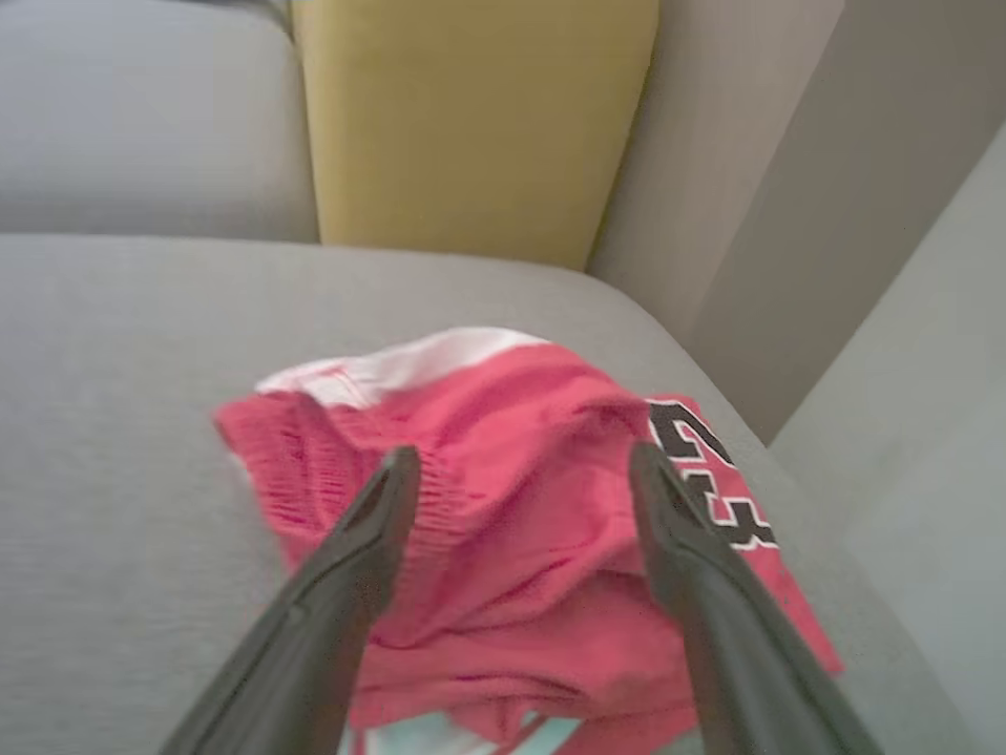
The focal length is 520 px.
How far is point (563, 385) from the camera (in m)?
0.21
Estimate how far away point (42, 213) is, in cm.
46.3
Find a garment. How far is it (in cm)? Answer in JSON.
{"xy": [522, 630], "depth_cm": 16.6}
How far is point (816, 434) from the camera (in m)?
0.66
